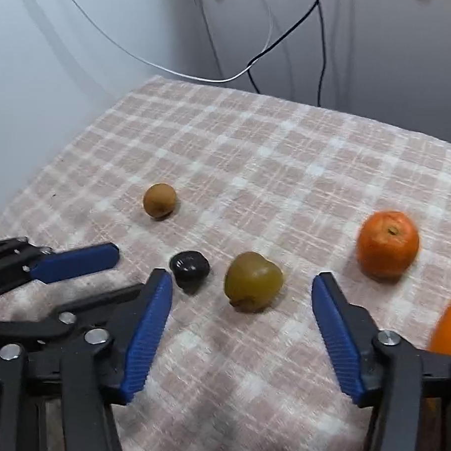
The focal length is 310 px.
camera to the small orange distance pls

About 14.9 cm

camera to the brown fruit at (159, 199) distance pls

About 22.7 cm

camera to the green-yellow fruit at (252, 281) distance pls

About 16.0 cm

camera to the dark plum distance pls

About 18.2 cm

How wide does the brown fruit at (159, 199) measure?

About 2.9 cm

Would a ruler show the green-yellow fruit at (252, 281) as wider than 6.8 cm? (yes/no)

No

